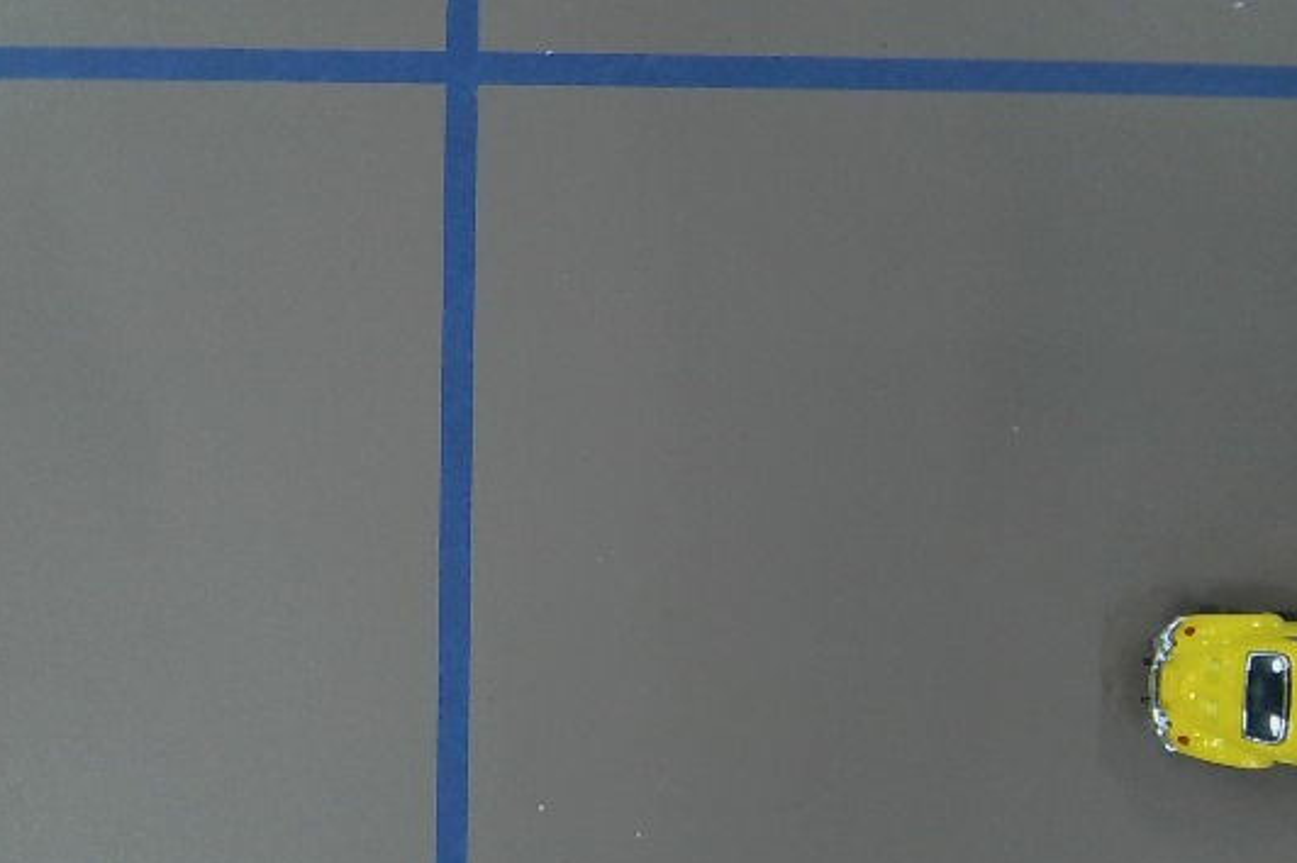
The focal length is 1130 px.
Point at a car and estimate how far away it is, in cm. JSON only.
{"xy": [1242, 683], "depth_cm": 32.6}
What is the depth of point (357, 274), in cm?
35.5
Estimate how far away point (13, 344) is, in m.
0.358
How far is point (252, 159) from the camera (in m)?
0.354
